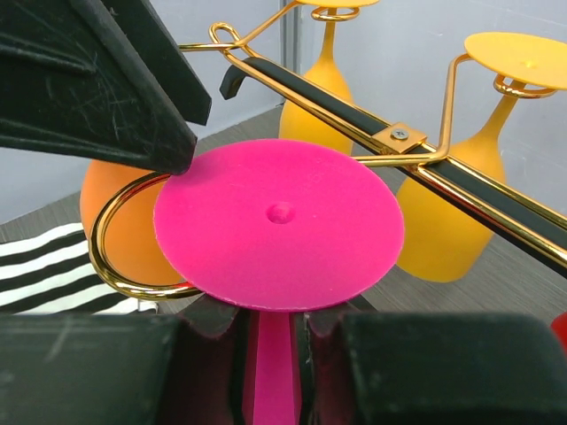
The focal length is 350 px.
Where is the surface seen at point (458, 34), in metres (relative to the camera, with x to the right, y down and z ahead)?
(0.227, -0.229, 0.434)

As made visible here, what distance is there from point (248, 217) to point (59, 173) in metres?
0.565

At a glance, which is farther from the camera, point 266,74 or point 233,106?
point 233,106

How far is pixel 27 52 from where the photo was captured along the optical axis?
0.079 m

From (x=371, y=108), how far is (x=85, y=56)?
578 mm

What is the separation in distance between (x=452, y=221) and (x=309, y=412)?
0.205 metres

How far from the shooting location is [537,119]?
0.407 meters

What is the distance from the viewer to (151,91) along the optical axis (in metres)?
0.091

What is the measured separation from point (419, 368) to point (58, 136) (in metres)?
0.099

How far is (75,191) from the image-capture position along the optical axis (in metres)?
0.570

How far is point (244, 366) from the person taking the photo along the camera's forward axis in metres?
0.077

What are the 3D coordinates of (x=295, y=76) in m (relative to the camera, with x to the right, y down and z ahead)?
(0.009, -0.075, 0.187)

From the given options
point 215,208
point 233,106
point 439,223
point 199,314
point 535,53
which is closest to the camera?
point 199,314

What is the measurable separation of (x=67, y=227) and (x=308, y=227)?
470 mm

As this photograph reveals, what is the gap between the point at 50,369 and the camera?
0.031 meters

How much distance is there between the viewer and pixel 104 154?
95 mm

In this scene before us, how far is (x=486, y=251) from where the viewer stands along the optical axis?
0.448 meters

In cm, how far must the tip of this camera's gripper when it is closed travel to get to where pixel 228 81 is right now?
13.7

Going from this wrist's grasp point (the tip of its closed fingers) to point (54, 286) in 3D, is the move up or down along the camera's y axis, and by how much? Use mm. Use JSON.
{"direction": "down", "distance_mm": 66}

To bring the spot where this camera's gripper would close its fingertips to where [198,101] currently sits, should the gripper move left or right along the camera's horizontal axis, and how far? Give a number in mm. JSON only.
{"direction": "left", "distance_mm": 32}

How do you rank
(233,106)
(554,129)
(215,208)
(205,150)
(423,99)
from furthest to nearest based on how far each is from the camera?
(233,106) → (205,150) → (423,99) → (554,129) → (215,208)

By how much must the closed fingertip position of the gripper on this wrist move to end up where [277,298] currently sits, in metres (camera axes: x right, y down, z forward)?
(0.002, 0.001, -0.070)

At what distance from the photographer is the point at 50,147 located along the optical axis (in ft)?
0.294

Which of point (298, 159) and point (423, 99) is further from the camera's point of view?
point (423, 99)

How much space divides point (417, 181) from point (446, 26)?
0.413 metres

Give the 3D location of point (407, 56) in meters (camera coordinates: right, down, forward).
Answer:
(0.188, -0.234, 0.503)

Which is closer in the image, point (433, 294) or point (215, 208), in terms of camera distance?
point (215, 208)
